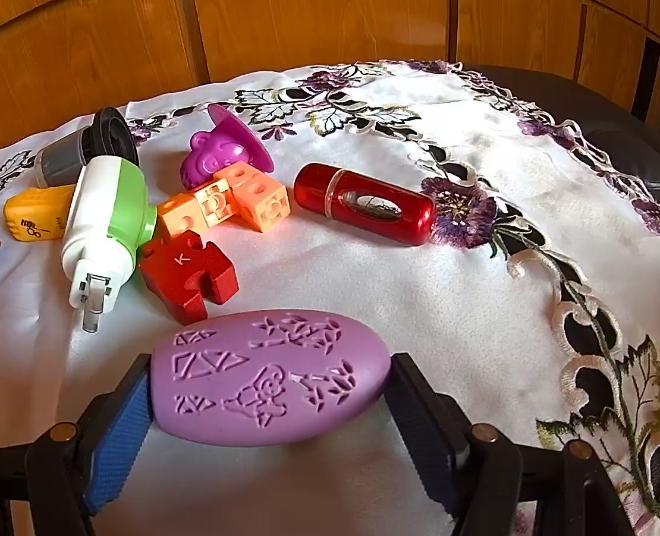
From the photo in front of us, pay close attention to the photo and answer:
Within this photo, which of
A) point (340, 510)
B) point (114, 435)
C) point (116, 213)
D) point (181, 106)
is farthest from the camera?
point (181, 106)

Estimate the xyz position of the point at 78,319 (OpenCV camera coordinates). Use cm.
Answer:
(-11.0, 2.4, 13.3)

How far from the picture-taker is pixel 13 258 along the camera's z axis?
6.31 inches

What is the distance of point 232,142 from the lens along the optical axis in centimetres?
19.0

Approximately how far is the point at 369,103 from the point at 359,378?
0.890ft

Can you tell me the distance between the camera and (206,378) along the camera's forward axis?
0.092 metres

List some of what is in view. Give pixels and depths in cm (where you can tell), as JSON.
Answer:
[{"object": "red puzzle-shaped block", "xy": [188, 276], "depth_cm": 13.8}, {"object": "purple egg-shaped case", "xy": [272, 388], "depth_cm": 9.3}, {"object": "embroidered cloth", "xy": [489, 296], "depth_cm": 14.9}, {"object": "red cylinder", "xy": [364, 204], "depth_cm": 17.0}, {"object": "grey cup", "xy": [84, 154]}, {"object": "magenta toy", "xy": [221, 151], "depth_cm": 18.8}]

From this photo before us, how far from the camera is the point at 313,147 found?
24.6cm

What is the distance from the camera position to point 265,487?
0.094 meters

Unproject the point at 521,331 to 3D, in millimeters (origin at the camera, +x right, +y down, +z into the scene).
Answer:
(80, 26, 134)

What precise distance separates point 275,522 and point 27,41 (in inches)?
21.27

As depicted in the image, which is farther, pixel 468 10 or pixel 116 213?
pixel 468 10

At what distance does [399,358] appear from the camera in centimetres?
10.8

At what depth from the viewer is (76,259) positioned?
119 millimetres

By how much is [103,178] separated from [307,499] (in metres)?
0.148

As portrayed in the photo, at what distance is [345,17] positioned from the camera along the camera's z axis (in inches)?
16.24

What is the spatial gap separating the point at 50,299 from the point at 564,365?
232mm

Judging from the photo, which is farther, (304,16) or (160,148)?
(304,16)
